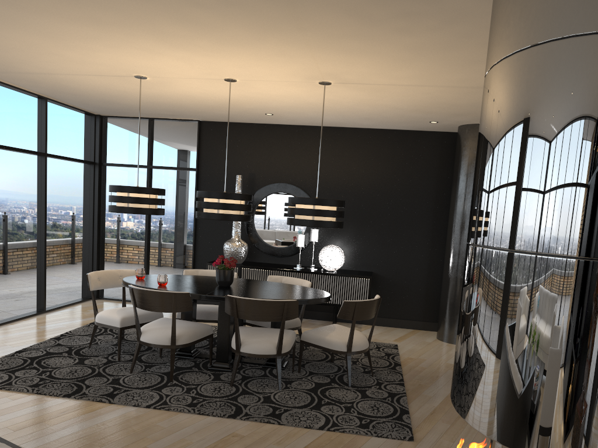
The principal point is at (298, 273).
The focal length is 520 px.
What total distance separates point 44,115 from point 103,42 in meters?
2.95

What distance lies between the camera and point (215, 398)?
4155 mm

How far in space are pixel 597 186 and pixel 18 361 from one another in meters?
4.82

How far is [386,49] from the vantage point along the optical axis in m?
3.68

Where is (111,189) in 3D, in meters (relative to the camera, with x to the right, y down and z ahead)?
(-1.79, -0.80, 4.94)

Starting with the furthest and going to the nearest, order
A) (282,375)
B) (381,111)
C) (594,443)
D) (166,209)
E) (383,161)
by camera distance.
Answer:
(166,209), (383,161), (381,111), (282,375), (594,443)

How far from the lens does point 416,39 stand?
11.2 feet

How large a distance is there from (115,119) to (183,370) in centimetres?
453

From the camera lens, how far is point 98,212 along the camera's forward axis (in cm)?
766

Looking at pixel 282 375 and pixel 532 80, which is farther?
pixel 282 375

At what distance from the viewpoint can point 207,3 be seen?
10.0 feet

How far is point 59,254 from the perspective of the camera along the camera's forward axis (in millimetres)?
7023

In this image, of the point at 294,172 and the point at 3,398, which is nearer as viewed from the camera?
the point at 3,398

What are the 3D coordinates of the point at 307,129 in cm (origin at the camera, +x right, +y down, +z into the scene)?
(12, -200, 718)

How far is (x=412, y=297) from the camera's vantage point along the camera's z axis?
7.23 meters

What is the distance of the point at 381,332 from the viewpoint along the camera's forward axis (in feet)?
22.7

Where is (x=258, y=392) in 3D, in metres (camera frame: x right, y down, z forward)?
(-0.34, 1.01, 4.34)

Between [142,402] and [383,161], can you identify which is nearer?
[142,402]

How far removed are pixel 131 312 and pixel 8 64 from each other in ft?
8.54

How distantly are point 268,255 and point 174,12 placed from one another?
4441 millimetres

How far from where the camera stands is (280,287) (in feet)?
17.2

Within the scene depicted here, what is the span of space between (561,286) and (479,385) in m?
0.42

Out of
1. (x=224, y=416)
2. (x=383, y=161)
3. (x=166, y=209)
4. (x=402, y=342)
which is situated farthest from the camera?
(x=166, y=209)
